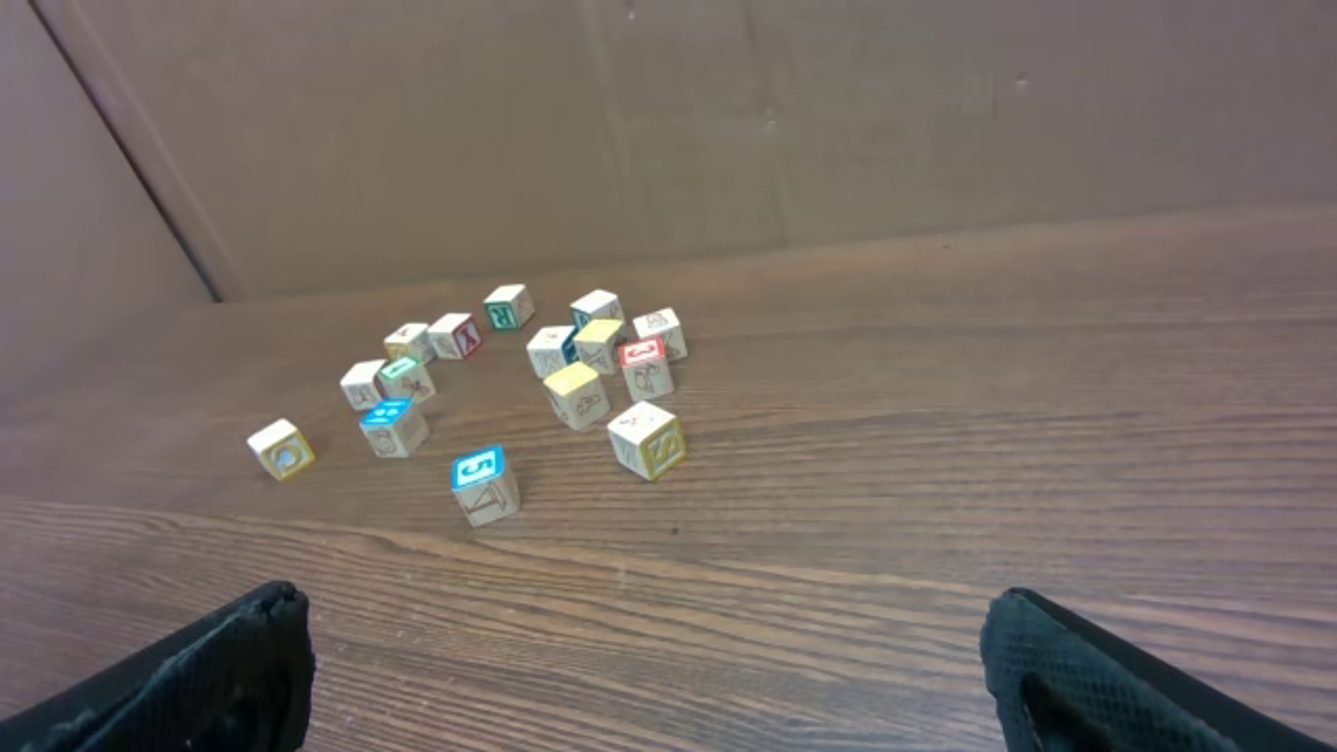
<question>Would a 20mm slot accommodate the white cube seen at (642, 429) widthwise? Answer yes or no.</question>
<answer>no</answer>
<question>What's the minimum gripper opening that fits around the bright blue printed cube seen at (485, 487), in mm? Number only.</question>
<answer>34</answer>
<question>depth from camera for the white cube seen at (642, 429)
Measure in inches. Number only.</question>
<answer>15.4</answer>
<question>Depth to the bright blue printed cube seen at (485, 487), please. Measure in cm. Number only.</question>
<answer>39.0</answer>
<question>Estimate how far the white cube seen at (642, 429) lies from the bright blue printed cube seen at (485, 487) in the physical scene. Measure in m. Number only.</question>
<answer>0.096</answer>
